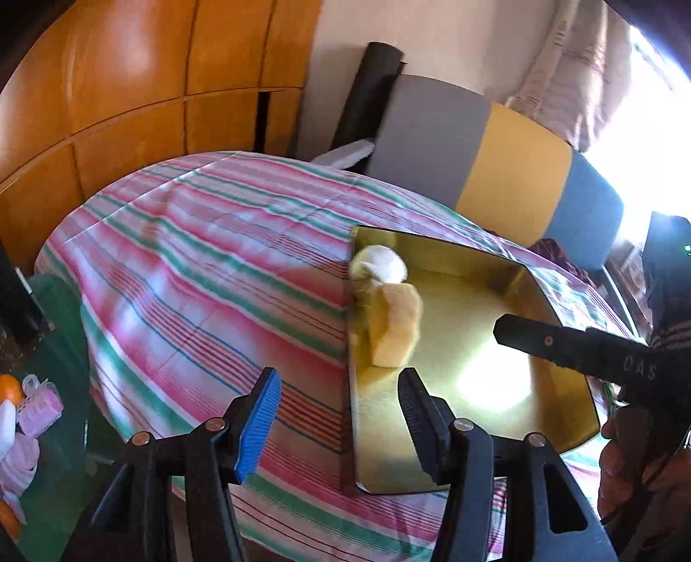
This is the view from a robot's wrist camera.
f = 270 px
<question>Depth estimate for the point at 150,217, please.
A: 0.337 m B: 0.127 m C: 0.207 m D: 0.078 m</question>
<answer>A</answer>
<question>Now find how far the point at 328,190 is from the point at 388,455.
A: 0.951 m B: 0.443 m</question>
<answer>B</answer>
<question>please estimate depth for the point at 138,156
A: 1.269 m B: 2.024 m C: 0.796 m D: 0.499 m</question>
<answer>D</answer>
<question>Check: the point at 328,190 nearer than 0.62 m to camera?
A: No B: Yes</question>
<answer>B</answer>
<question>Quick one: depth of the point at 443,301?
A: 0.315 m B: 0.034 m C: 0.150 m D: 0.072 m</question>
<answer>A</answer>
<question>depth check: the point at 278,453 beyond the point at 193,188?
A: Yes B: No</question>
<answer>B</answer>
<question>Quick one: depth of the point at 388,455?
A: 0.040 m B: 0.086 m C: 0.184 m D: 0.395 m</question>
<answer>C</answer>
